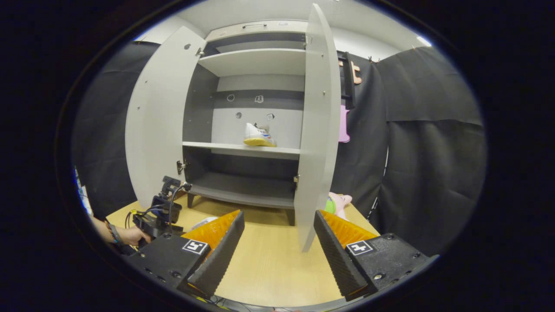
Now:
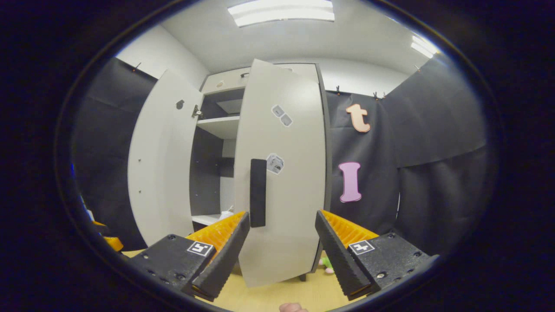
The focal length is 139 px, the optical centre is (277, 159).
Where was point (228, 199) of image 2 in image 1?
[220, 129]
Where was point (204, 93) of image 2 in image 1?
[208, 40]
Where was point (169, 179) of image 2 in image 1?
[168, 101]
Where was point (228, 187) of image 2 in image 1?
[221, 118]
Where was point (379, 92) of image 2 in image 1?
[374, 57]
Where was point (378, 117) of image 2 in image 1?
[371, 74]
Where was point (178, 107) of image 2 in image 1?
[186, 48]
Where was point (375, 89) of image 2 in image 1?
[371, 54]
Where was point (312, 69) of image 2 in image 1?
[306, 23]
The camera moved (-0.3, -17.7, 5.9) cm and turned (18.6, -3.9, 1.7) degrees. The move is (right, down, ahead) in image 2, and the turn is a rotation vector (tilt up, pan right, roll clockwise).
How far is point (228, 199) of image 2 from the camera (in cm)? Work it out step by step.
Match in image 1: (220, 129)
Lens distortion: too large to triangulate
Estimated depth ≈ 68.9 cm
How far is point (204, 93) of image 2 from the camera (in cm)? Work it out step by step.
Match in image 1: (208, 40)
Lens distortion: too large to triangulate
Estimated depth ≈ 50.9 cm
